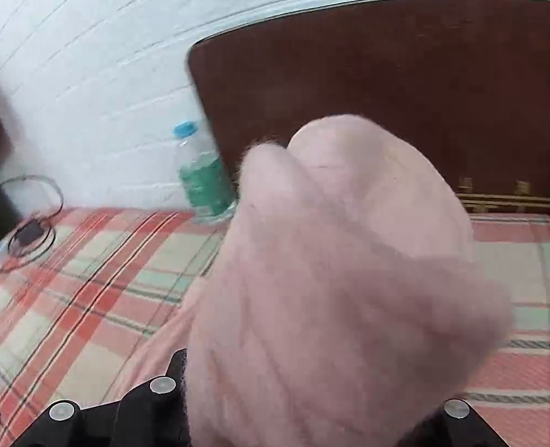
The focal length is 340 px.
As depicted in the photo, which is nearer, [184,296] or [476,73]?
[476,73]

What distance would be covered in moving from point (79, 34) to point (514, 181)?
25.97 inches

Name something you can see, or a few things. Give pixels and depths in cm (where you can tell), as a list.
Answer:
- bunched pink knit (345,298)
- dark brown headboard (476,90): 26.9 cm
- water bottle (202,172)

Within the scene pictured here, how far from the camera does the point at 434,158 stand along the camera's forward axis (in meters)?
0.339

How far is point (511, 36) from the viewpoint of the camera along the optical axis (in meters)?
0.217

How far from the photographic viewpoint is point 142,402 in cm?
6.9

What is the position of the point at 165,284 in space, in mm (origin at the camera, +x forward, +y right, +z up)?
(400, -135, -75)

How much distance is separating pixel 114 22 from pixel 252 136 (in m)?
0.285

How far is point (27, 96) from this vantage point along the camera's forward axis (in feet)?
1.823

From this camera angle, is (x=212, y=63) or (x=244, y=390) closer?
(x=244, y=390)

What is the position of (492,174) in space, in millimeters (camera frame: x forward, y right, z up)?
(315, 240, 54)

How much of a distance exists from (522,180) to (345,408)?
0.369m

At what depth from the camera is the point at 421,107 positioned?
0.313 m

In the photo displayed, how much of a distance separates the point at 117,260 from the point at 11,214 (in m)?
0.774

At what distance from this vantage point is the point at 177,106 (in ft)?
1.525

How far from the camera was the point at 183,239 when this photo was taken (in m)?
0.476

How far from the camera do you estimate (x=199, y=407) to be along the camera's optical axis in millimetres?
67

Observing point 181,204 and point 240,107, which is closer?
point 240,107
